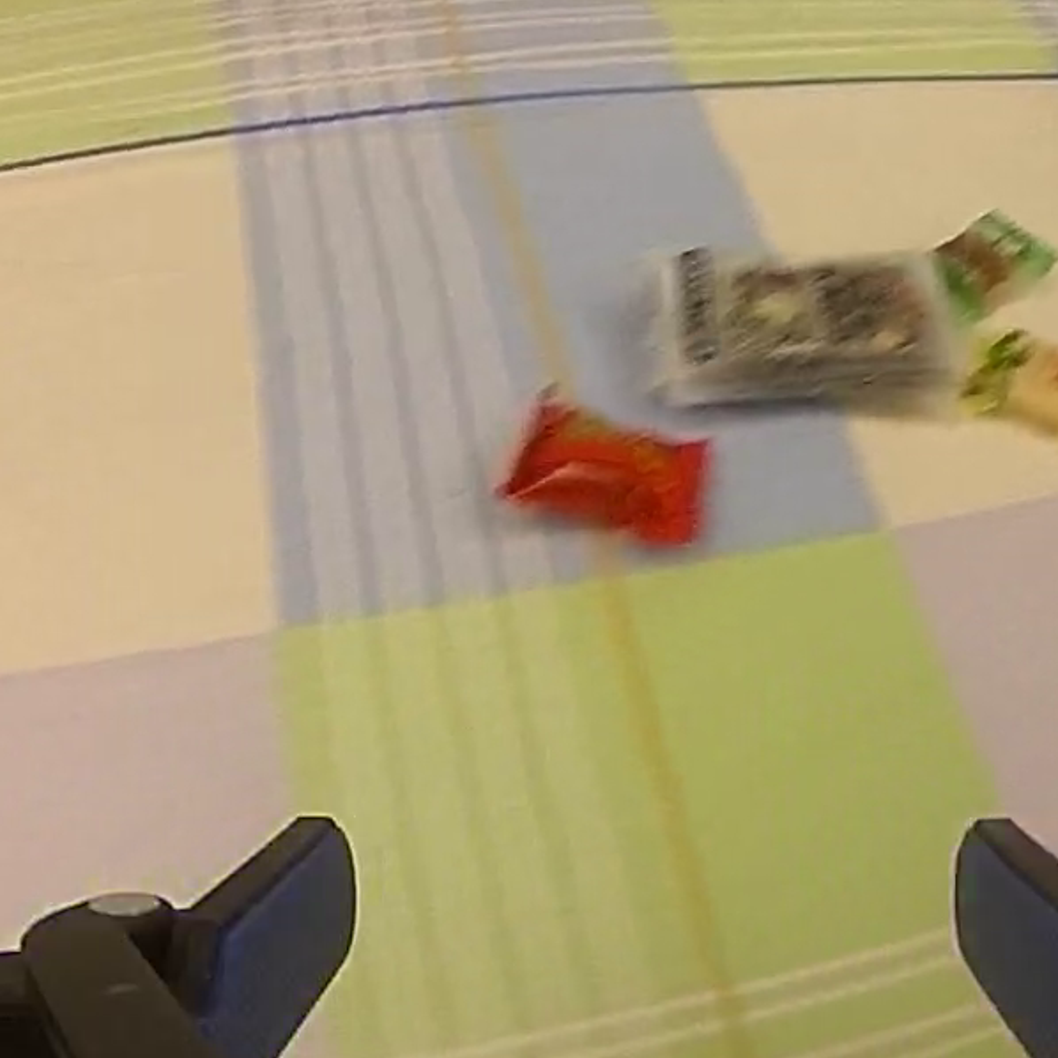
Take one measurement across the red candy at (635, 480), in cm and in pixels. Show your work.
Real size ≈ 4.5 cm
Edge pixels: (521, 441), (703, 504)
Apparent size = √((703 − 521)² + (504 − 441)²) = 193 px
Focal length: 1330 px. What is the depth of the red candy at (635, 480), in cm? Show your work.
Depth = focal length × real size ÷ apparent size = 1330 × 4.5 ÷ 193 = 31.0 cm
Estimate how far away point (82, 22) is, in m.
0.40
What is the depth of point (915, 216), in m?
0.40
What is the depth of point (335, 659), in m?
0.29
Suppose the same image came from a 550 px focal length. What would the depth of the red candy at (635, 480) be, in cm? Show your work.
Depth = focal length × real size ÷ apparent size = 550 × 4.5 ÷ 193 = 12.8 cm
